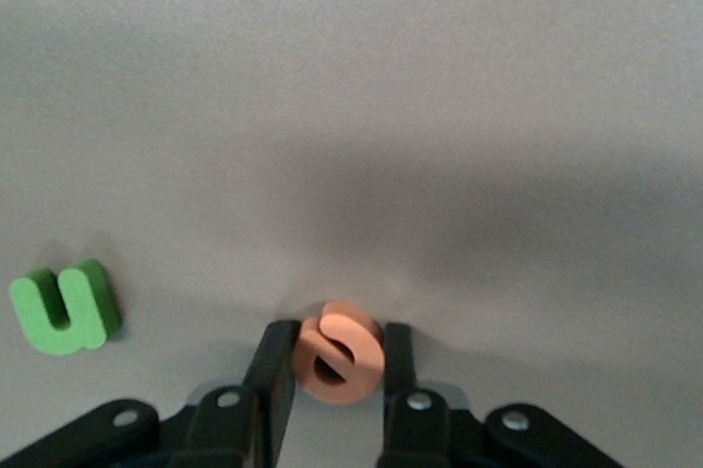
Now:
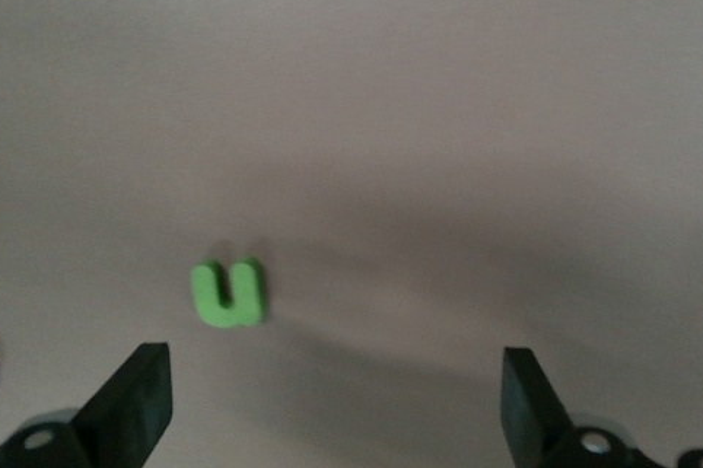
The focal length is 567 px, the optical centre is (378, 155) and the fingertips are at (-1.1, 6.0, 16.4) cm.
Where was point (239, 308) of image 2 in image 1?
[77, 327]
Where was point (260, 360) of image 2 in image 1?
[122, 390]
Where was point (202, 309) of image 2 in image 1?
[31, 334]
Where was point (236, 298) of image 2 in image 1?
[71, 315]
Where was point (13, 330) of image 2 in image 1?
out of view
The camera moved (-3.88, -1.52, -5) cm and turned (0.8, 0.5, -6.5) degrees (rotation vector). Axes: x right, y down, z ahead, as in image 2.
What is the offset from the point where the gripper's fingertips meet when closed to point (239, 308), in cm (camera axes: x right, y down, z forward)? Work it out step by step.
Match in image 1: (77, 327)
Lens distortion: small
Corrected for the turn = (77, 327) rotated by (-0.8, -0.5, 6.5) degrees = (51, 301)
Shift in x = 51 - 239 = -188 px
Pixels from centre = 51 - 378 = -327 px
Depth = (focal length · move right - pixels from centre · move ahead) / shift = (567 · (-3.88) - (-327) · (-5)) / (-188) = (-2199.96 - 1635) / (-188) = -3834.96 / (-188) = 20.4 cm
Right of the camera = (x - centre x) · depth / focal length = (239 - 378) · 20.4 / 567 = -5.0 cm
Down from the camera = (y - centre y) · depth / focal length = (308 - 155) · 20.4 / 567 = 5.5 cm
Offset = (right, down, depth) - fingertips = (-5.0, 5.5, 20.4) - (-1.1, 6.0, 16.4) = (-3.9, -0.5, 4.0) cm
Would the fingertips close on that exact spot? no
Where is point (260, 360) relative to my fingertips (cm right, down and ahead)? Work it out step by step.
Match in image 1: (122, 390)
Lens distortion: small
Corrected for the turn = (122, 390) rotated by (-0.8, -0.5, 6.5) degrees = (89, 369)
Shift in x = 89 - 260 = -171 px
Pixels from centre = 89 - 378 = -289 px
Depth = (focal length · move right - pixels from centre · move ahead) / shift = (567 · (-3.88) - (-289) · (-5)) / (-171) = (-2199.96 - 1445) / (-171) = -3644.96 / (-171) = 21.3 cm
Right of the camera = (x - centre x) · depth / focal length = (260 - 378) · 21.3 / 567 = -4.4 cm
Down from the camera = (y - centre y) · depth / focal length = (360 - 155) · 21.3 / 567 = 7.7 cm
Offset = (right, down, depth) - fingertips = (-4.4, 7.7, 21.3) - (-1.1, 6.0, 16.4) = (-3.3, 1.7, 4.9) cm
Would the fingertips close on that exact spot? no
